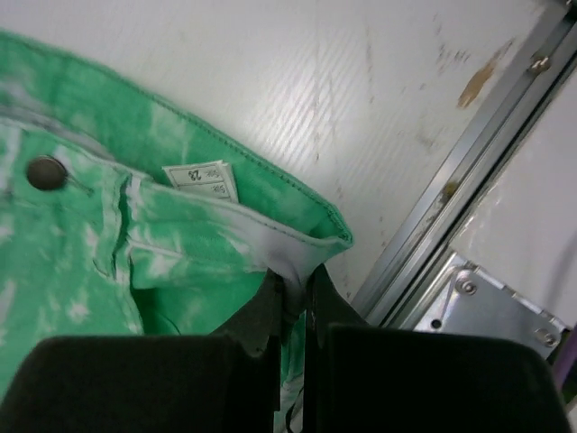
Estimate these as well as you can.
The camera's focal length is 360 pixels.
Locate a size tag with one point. [200, 180]
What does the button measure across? 0.023 m
